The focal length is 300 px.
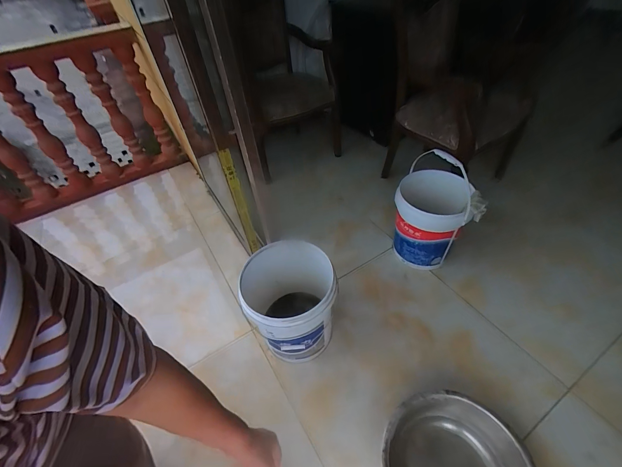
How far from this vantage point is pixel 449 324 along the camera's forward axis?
3.981 feet

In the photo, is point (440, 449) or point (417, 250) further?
point (417, 250)

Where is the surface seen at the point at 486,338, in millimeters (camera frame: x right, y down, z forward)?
(687, 410, 1166)

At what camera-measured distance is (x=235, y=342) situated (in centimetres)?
115.4

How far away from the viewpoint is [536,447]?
88.9 cm

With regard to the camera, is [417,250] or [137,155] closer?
[417,250]

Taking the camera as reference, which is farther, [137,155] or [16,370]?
[137,155]

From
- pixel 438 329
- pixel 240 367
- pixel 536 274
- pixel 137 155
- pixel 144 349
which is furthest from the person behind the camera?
pixel 137 155

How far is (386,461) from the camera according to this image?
0.798m

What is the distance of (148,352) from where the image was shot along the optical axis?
1.021ft

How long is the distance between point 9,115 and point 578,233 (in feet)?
10.174

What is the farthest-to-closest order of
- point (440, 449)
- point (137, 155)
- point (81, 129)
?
1. point (137, 155)
2. point (81, 129)
3. point (440, 449)

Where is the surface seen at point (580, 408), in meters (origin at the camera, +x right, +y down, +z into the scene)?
(0.864, 0.561, 0.952)

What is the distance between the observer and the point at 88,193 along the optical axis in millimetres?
2126

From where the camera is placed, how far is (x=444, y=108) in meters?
1.459

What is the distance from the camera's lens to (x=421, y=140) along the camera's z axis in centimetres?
152.8

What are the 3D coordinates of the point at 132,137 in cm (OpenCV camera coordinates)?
(-134.2, -72.4, 224.1)

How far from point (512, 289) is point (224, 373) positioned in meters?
1.251

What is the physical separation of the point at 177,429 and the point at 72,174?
2253 millimetres

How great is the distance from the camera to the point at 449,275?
4.420 ft

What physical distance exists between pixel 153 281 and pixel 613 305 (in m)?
1.969

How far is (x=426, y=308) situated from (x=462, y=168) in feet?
1.932

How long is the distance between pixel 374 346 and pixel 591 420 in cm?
68.1
